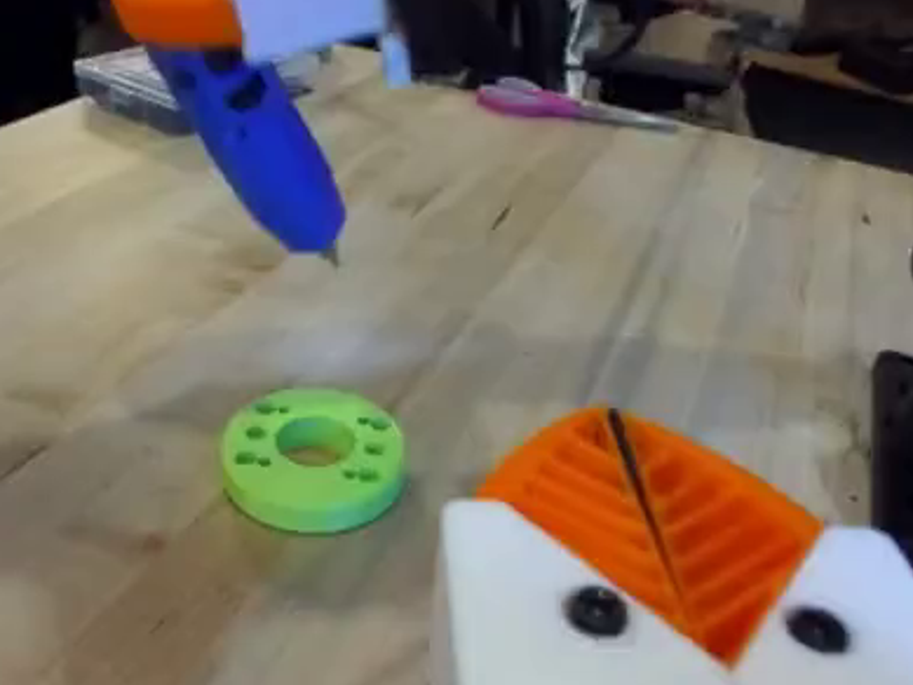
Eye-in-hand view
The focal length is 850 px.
how wide the lime disc at pixel column 313, row 444 is in centimeters?
The lime disc at pixel column 313, row 444: about 8.4cm.
Estimate depth: the lime disc at pixel column 313, row 444. Give it in centimeters.
Around 42.9cm.
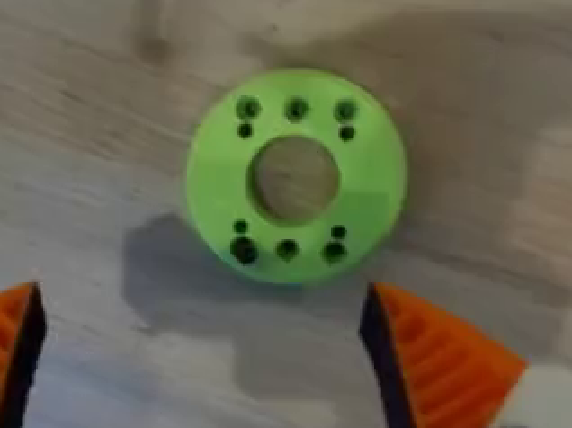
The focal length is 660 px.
how wide the lime-green disc is in centimeters?
The lime-green disc: about 8.8cm.
Estimate depth: the lime-green disc. Give it in centimeters.
Around 25.7cm.
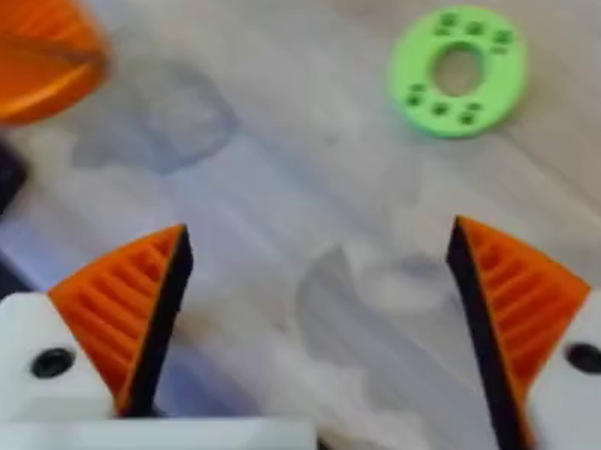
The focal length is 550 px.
Estimate depth: the lime-green disc. Give it in centimeters.
Around 37.2cm.
